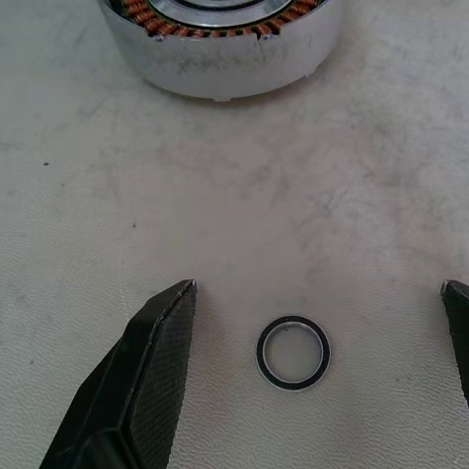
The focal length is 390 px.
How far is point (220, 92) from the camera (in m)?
0.129
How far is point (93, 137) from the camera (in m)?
0.136
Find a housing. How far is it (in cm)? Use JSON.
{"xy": [224, 40], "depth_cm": 11.6}
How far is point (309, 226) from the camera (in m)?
0.121
